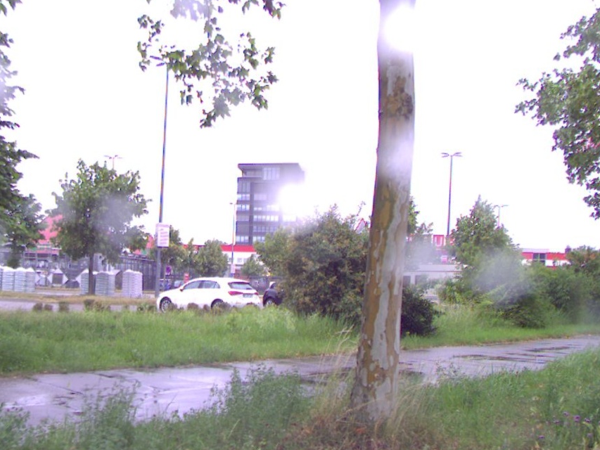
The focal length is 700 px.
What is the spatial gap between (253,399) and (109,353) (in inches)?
243

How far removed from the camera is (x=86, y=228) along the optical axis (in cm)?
3568

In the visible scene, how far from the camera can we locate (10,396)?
7659 mm

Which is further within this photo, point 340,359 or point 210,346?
point 210,346

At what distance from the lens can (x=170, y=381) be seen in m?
9.53

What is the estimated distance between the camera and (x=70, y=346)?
11.5m

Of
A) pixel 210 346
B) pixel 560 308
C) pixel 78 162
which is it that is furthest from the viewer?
pixel 78 162

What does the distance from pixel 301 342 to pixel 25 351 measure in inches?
252

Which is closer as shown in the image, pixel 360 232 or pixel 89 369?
pixel 89 369

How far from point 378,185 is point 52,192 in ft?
104

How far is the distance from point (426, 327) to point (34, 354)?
39.2 feet

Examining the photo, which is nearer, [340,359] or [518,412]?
[340,359]

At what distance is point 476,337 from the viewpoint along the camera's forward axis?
19591 mm

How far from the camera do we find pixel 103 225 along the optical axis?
37.5m

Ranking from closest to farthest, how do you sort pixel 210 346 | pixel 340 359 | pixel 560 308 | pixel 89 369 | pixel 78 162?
pixel 340 359, pixel 89 369, pixel 210 346, pixel 560 308, pixel 78 162

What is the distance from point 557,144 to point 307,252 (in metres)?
6.74

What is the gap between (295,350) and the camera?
46.4ft

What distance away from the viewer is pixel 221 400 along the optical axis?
25.2ft

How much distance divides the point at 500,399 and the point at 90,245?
102 feet

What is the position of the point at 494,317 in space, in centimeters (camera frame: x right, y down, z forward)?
(612, 291, 2362)

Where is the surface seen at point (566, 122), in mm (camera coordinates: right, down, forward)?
(5486, -2013, 16163)

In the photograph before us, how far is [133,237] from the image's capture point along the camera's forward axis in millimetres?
37182

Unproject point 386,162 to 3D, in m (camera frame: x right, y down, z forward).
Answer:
(0.64, -0.45, 5.66)
